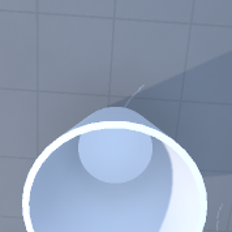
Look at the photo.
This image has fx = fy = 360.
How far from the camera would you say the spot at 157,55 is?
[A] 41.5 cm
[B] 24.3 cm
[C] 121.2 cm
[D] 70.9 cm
B
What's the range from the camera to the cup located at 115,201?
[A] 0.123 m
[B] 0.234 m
B
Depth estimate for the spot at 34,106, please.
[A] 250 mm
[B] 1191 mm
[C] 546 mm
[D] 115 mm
A
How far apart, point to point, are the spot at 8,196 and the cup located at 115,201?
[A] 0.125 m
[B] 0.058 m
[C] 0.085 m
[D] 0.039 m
C
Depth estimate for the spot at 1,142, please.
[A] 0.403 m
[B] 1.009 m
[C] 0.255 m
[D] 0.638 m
C
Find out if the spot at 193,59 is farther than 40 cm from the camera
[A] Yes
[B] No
B
